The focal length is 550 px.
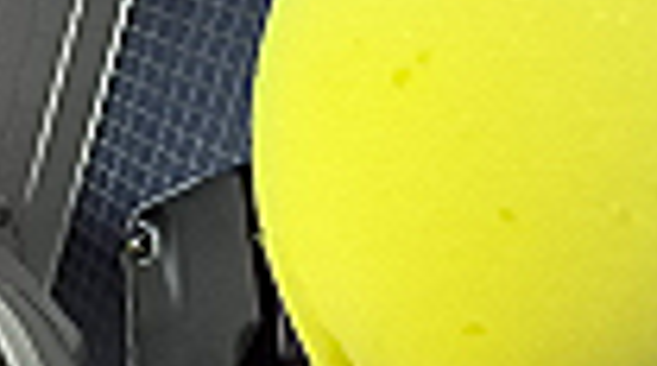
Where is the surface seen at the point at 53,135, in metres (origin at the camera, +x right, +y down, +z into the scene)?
(-0.597, -0.104, 1.190)

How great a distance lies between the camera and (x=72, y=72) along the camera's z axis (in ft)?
3.862

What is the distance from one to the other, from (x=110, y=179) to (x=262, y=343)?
2.507ft

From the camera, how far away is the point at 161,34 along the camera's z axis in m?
1.166

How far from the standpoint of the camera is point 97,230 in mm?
1285

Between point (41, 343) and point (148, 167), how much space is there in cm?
52.2

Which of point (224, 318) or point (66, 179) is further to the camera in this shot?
point (66, 179)

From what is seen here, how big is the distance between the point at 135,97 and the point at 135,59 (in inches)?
3.34

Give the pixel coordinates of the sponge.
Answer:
(552,116)

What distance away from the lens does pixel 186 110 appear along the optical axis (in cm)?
113.1

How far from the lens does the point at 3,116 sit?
1086 millimetres

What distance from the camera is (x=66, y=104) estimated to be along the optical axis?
118.7cm

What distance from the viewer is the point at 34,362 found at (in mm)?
699

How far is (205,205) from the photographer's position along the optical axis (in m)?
0.708

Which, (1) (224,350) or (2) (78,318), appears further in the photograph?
(2) (78,318)

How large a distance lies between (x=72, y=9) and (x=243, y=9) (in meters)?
0.383

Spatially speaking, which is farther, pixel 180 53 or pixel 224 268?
pixel 180 53

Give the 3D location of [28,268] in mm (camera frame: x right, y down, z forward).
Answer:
(-679, 192, 1256)
